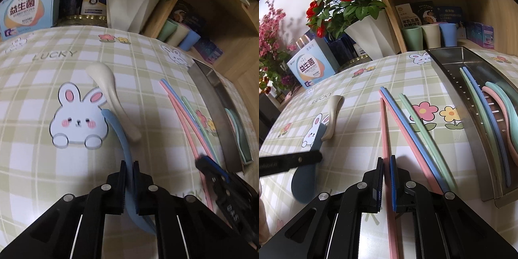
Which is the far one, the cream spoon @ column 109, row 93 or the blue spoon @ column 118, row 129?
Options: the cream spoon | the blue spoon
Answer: the cream spoon
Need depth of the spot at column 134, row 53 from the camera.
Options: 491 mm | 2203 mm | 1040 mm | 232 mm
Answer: 232 mm
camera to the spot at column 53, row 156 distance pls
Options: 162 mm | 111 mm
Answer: 111 mm
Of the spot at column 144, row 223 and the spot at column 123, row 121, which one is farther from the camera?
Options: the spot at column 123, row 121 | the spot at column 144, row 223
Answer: the spot at column 123, row 121
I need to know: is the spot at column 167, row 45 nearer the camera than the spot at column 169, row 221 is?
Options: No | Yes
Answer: No
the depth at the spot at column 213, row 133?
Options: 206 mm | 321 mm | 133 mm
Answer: 206 mm
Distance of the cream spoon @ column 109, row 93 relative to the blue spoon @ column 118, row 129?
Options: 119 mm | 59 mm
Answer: 59 mm
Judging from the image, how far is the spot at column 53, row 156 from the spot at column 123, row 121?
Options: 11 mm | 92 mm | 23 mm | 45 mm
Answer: 92 mm
